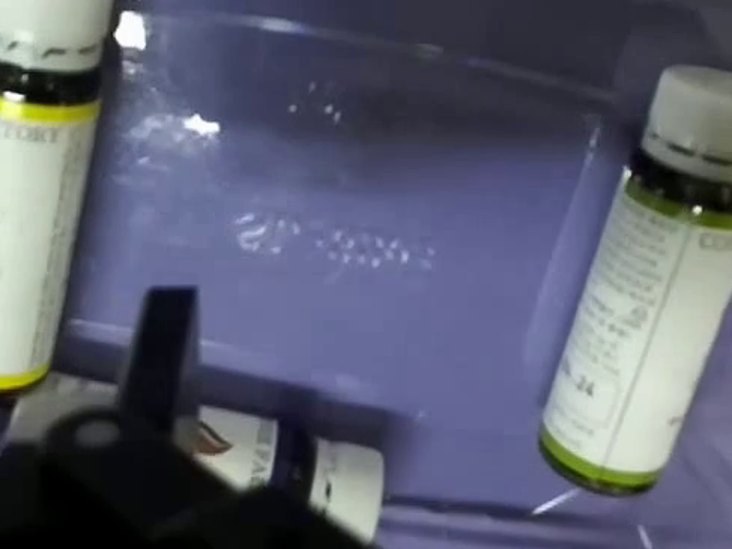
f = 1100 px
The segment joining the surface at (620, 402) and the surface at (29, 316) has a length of 108 mm.
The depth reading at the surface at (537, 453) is 237 mm.
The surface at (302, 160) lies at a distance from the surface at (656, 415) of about 79 mm.
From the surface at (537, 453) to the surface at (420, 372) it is 32 mm.
